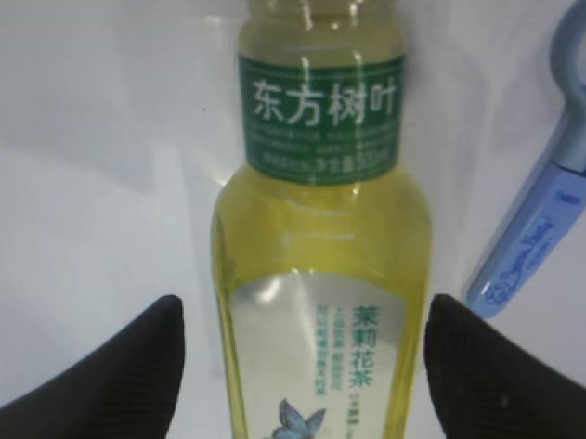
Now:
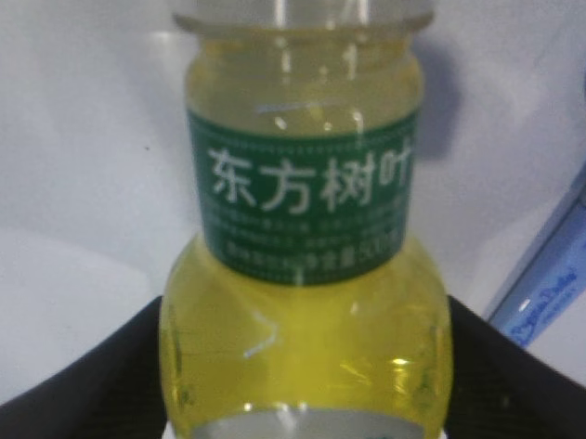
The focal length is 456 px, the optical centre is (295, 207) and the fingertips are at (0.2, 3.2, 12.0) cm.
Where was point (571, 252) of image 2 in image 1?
[547, 202]
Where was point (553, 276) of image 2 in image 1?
[532, 225]
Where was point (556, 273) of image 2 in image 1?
[535, 222]
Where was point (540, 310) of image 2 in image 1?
[524, 257]
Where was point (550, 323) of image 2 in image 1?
[533, 270]
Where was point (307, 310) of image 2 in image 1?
[317, 204]
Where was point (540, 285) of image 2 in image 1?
[522, 233]
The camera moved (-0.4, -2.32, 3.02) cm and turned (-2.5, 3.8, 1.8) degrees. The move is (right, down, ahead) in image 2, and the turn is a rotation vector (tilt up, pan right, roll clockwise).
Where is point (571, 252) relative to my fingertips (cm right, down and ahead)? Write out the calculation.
Same point in image 1: (547, 202)
Lens distortion: small
Without the rotation = (547, 202) rotated by (2.5, -3.8, -1.8) degrees = (509, 175)
Disparity in y = 175 − 252 = -77 px
Pixels from centre = 175 − 207 = -32 px
Depth = (focal length × move down − pixels from centre × move ahead) / disparity = (456 × (-2.32) − (-32) × 3.02) / (-77) = (-1057.92 − (-96.64)) / (-77) = -961.28 / (-77) = 12.5 cm
Right of the camera = (x − centre x) × depth / focal length = (571 − 295) × 12.5 / 456 = 7.6 cm
Down from the camera = (y − centre y) × depth / focal length = (252 − 207) × 12.5 / 456 = 1.2 cm
Offset = (right, down, depth) − fingertips = (7.6, 1.2, 12.5) − (0.2, 3.2, 12.0) = (7.4, -2.0, 0.5) cm
Would closing now pinch that exact spot? no
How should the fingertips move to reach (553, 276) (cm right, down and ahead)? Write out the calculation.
Same point in image 1: (532, 225)
Lens distortion: small
Without the rotation = (532, 225) rotated by (2.5, -3.8, -1.8) degrees = (495, 198)
Disparity in y = 198 − 276 = -78 px
Pixels from centre = 198 − 207 = -9 px
Depth = (focal length × move down − pixels from centre × move ahead) / disparity = (456 × (-2.32) − (-9) × 3.02) / (-78) = (-1057.92 − (-27.18)) / (-78) = -1030.74 / (-78) = 13.2 cm
Right of the camera = (x − centre x) × depth / focal length = (553 − 295) × 13.2 / 456 = 7.5 cm
Down from the camera = (y − centre y) × depth / focal length = (276 − 207) × 13.2 / 456 = 2.0 cm
Offset = (right, down, depth) − fingertips = (7.5, 2.0, 13.2) − (0.2, 3.2, 12.0) = (7.3, -1.2, 1.2) cm
Would closing now pinch that exact spot? no
